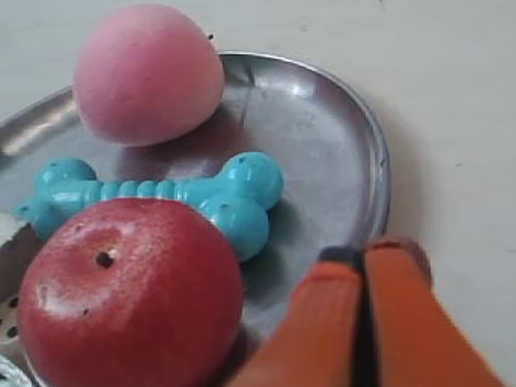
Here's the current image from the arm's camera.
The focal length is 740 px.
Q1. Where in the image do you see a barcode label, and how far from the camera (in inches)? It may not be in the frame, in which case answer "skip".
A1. skip

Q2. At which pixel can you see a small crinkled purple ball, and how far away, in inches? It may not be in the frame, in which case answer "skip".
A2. skip

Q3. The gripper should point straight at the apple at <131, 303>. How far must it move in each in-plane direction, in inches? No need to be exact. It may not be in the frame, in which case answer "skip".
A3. left: 3; down: 3

